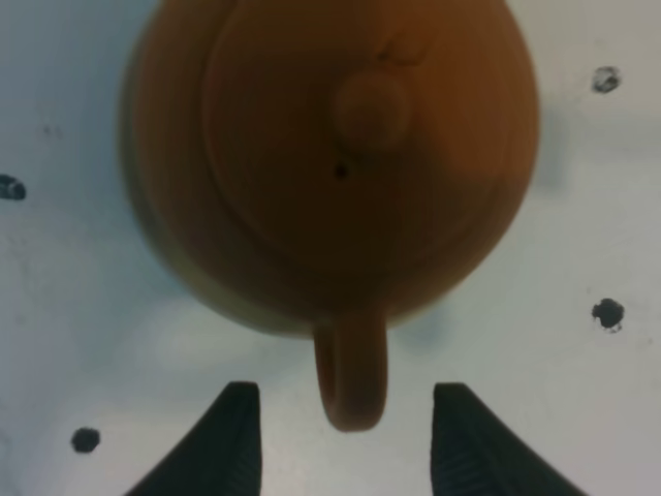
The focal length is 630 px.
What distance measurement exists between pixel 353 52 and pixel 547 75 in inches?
3.88

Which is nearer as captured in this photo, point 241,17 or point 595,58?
point 241,17

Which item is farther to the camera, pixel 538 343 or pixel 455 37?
pixel 538 343

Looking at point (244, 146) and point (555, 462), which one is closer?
point (244, 146)

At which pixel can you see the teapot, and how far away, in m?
(331, 155), 0.110 m

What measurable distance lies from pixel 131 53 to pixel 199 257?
0.07 metres

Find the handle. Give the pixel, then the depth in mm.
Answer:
(351,377), 130 mm

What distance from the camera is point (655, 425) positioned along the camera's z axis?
0.20 metres

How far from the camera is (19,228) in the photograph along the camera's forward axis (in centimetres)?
17.1

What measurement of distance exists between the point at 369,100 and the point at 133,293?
99 millimetres

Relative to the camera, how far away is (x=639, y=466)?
19.7 cm

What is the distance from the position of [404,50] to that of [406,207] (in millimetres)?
28

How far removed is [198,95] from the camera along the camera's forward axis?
114mm

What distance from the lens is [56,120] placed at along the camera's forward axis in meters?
0.17

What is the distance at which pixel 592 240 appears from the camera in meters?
0.19

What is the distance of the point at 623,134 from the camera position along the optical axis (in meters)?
0.19

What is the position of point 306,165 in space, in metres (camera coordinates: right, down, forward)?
(-0.004, -0.014, 0.110)

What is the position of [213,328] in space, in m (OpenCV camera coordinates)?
(-0.033, 0.024, 0.179)

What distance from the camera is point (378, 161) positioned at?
0.11 m
